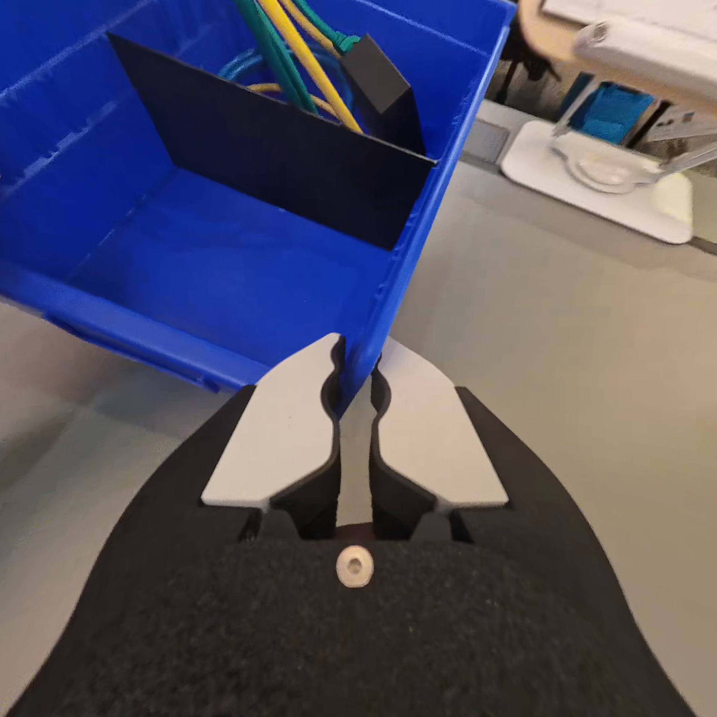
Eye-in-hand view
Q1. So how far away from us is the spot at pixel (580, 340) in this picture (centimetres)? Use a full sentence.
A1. The distance from the camera to the spot at pixel (580, 340) is 26.4 centimetres.

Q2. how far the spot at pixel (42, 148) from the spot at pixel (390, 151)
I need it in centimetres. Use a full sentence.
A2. The estimated distance from the spot at pixel (390, 151) to the spot at pixel (42, 148) is 18.6 centimetres.

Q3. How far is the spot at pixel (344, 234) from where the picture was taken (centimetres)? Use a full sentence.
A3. Along the camera's viewing axis, the spot at pixel (344, 234) is 23.6 centimetres out.

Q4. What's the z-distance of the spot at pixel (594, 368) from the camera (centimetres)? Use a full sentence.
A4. The range from the camera to the spot at pixel (594, 368) is 25.2 centimetres.

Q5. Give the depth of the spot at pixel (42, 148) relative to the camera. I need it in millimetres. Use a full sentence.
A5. Measured from the camera, the spot at pixel (42, 148) is 161 millimetres away.

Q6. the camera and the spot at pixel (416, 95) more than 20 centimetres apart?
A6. yes

